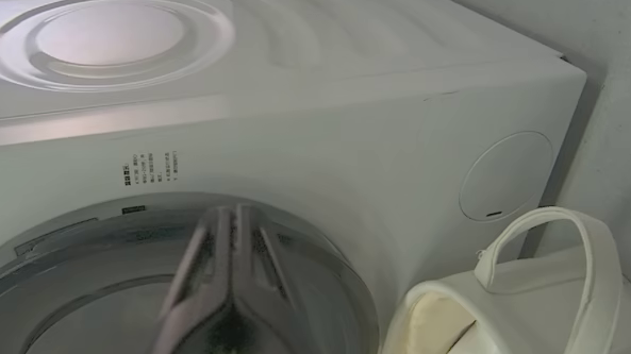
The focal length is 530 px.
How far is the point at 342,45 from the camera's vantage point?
567mm

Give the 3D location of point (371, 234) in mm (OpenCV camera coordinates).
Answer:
(57, 61, 580)

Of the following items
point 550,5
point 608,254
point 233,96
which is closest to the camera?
point 608,254

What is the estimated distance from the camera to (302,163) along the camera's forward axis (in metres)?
0.50

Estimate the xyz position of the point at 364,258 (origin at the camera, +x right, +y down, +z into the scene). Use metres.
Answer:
(0.051, 0.090, 0.597)

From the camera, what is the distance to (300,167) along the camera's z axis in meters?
0.50

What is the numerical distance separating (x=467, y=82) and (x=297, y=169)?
182 mm

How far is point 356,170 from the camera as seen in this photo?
0.53 meters

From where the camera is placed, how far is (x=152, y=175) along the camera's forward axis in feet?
1.47

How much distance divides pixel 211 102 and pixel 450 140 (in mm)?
247

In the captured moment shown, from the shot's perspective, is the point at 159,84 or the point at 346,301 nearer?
the point at 159,84

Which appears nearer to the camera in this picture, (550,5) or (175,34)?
(175,34)

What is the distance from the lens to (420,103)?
509mm

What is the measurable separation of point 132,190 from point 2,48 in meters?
0.20

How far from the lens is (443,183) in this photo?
577 mm

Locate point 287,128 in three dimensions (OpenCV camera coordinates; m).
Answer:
(-0.026, -0.044, 0.470)

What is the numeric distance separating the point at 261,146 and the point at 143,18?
24.0 cm

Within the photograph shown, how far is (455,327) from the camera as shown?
0.66 m

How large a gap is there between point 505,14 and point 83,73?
20.39 inches

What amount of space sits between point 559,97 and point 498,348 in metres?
0.27

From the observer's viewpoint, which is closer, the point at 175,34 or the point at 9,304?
the point at 9,304

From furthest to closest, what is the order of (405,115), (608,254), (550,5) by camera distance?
1. (550,5)
2. (405,115)
3. (608,254)

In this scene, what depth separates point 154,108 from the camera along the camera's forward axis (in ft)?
1.41
